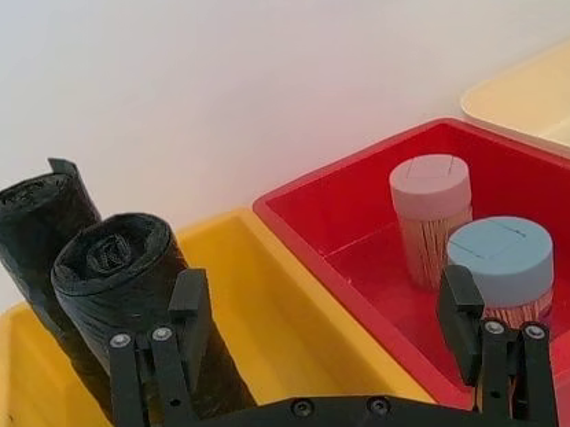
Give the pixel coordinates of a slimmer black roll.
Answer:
(28, 216)

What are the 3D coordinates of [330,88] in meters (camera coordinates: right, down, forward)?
(0.040, -0.109, 0.478)

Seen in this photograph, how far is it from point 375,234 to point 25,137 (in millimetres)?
278

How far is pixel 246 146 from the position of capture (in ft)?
1.501

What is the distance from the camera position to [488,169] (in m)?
0.418

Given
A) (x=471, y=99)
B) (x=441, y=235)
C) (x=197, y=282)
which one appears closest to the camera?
(x=197, y=282)

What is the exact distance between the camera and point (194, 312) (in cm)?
16.4

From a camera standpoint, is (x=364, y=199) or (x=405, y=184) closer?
(x=405, y=184)

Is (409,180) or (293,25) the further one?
(293,25)

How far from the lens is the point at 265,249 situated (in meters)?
0.358

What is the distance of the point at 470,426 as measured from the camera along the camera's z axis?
0.114 metres

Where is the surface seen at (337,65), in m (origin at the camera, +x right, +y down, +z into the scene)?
(0.046, -0.129, 0.474)

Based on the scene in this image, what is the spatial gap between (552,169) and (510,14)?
0.259 metres

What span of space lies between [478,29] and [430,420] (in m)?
0.501

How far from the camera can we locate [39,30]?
0.371m

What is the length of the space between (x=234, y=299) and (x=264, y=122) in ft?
0.494

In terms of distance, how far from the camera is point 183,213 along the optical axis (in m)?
0.450

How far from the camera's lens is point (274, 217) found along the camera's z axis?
39.5 centimetres

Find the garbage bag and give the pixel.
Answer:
[117,272]
